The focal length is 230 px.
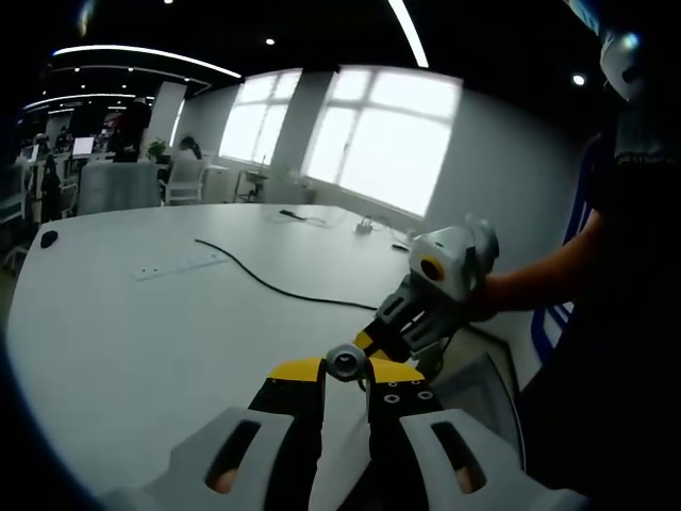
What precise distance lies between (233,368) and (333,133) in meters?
3.175

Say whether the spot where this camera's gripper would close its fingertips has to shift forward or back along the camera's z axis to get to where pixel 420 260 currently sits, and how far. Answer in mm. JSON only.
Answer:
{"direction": "forward", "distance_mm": 94}

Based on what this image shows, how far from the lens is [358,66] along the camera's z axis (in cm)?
246.0

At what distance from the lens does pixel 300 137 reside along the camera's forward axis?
3.008 meters

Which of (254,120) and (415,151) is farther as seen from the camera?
(254,120)

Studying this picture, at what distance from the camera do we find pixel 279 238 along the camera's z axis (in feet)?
2.994

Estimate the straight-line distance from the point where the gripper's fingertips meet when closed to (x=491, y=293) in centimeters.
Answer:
20.7

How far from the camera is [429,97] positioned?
2.093 m

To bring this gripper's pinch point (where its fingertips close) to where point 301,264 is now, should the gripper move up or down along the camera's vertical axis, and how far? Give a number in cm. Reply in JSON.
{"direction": "up", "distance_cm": 3.8}

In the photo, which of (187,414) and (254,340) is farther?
(254,340)

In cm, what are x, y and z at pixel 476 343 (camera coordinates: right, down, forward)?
(144.7, 93.2, 204.3)

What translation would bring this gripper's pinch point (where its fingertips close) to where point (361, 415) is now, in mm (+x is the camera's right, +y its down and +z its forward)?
(23, 188, 176)

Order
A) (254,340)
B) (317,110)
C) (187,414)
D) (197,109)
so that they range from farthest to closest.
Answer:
1. (197,109)
2. (317,110)
3. (254,340)
4. (187,414)

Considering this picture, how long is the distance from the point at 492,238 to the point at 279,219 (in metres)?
1.143

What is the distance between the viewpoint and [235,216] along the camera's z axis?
101.2 cm

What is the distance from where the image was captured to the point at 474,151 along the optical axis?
195.2 cm

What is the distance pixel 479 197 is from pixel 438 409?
2503mm

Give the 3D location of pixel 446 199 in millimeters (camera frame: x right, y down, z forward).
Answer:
(1105, -636, 2209)

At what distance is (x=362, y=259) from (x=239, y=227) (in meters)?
0.561

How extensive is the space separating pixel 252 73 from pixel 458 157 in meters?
4.588

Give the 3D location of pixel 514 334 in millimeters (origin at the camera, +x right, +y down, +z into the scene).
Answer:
(1965, 882, 1946)

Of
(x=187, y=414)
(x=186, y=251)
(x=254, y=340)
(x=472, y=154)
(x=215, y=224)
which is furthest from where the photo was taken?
(x=472, y=154)

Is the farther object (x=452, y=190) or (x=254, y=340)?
(x=452, y=190)

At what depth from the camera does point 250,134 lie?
361.4 centimetres

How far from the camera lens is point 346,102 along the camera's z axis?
2649 millimetres

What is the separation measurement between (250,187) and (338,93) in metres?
2.023

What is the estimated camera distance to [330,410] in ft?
0.945
